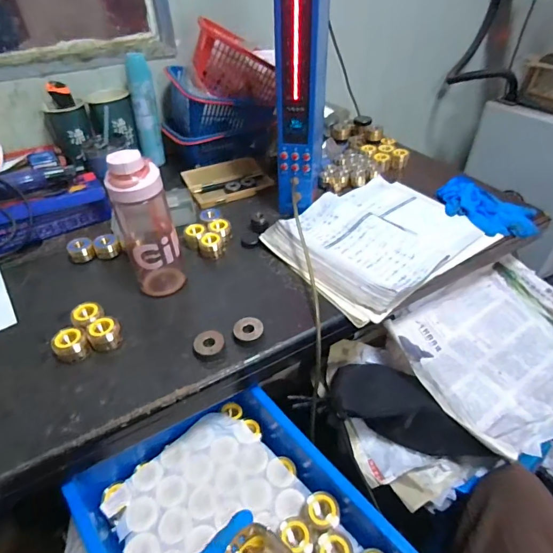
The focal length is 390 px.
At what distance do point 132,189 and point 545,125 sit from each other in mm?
1209

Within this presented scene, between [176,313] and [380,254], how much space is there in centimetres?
33.3

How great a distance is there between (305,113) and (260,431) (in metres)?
0.498

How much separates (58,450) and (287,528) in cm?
26.8

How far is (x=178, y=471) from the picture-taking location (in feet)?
1.715

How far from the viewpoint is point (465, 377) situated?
64.3cm

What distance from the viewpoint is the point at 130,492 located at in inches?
19.85

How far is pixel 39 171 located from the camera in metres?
0.712

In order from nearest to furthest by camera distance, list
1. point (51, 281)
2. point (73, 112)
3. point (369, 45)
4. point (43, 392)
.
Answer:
point (43, 392), point (51, 281), point (73, 112), point (369, 45)

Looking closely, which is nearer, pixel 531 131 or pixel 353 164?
pixel 353 164

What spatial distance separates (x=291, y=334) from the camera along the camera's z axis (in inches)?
21.07

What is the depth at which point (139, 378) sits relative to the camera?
49.0cm

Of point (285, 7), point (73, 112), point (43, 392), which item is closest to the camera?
point (43, 392)

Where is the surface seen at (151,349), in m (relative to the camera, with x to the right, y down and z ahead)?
(-0.168, 0.099, 0.522)

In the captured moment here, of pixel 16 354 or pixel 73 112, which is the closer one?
pixel 16 354

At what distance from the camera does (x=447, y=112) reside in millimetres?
1347

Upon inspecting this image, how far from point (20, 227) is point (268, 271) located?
0.425 m

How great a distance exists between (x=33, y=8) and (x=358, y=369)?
268.0 centimetres

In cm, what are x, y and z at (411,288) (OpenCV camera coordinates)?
(20.0, 1.8, 57.6)

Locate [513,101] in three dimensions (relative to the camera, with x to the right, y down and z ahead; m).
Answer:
(0.721, -0.533, 1.181)

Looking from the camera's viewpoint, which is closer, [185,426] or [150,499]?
[150,499]

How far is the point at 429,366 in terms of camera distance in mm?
647

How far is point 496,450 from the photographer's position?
0.541 meters
